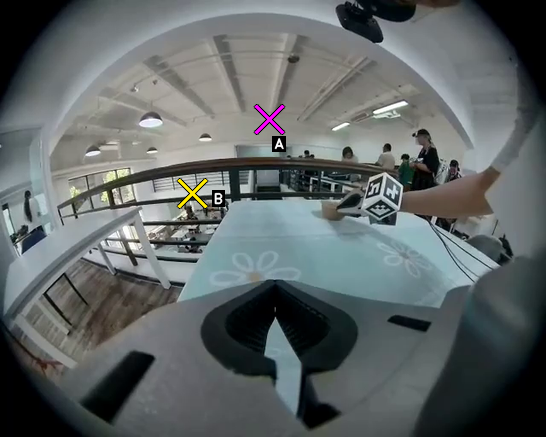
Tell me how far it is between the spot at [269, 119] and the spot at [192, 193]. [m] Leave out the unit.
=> 5.54
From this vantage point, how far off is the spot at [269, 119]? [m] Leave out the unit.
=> 5.24
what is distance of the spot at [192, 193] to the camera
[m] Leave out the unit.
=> 6.37
